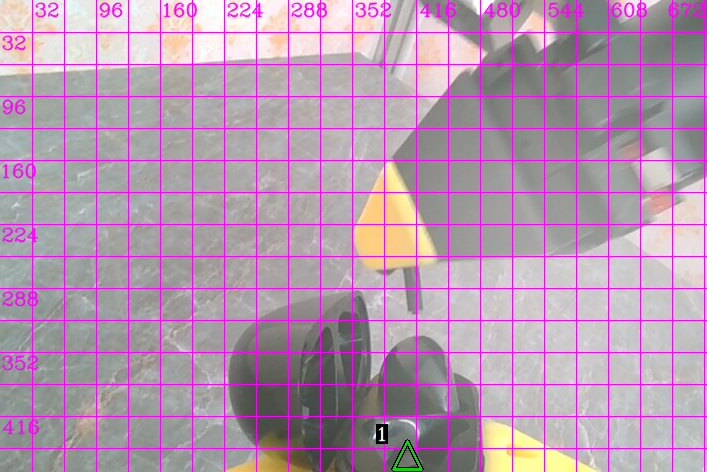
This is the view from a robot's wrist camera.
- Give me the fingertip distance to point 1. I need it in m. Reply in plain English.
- That's about 0.018 m.
